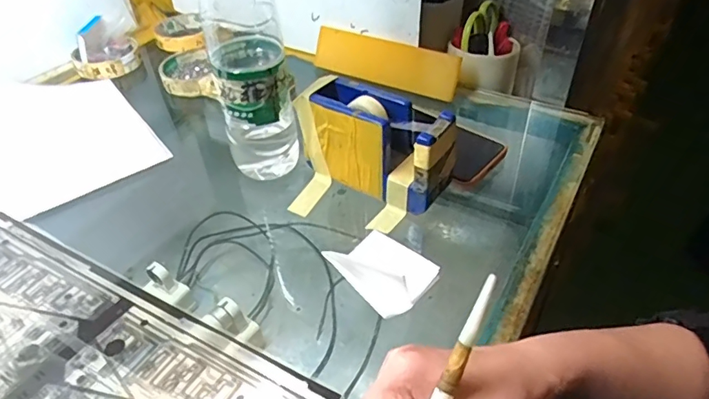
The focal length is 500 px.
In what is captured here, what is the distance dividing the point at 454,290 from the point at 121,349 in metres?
0.357

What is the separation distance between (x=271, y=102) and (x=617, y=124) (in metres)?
0.983

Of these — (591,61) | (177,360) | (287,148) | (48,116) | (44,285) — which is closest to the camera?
(177,360)

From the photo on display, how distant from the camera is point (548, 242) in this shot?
40.3cm

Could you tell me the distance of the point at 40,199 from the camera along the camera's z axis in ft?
1.548

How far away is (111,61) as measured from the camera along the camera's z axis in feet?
2.123

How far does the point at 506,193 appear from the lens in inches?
27.33

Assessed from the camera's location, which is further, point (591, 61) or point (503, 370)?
point (591, 61)

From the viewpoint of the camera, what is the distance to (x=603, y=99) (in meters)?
1.079

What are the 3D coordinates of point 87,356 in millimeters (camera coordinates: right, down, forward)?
(-181, 106, 337)

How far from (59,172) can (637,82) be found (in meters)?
1.183

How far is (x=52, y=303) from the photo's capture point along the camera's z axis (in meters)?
0.375

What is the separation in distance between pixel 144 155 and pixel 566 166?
0.421m

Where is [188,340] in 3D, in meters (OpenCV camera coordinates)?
(-0.115, 0.097, 0.343)

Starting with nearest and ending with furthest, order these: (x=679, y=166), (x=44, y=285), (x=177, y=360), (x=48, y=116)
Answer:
(x=177, y=360)
(x=44, y=285)
(x=48, y=116)
(x=679, y=166)

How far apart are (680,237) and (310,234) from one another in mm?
1227

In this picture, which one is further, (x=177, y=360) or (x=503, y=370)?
(x=177, y=360)

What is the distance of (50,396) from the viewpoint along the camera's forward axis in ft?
1.043

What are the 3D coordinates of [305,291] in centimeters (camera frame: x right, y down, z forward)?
(-5.8, 10.9, 58.8)

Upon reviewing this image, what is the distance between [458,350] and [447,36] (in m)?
0.456

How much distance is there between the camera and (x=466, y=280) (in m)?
0.579

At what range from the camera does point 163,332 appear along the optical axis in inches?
13.77

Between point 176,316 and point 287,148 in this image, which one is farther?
point 287,148
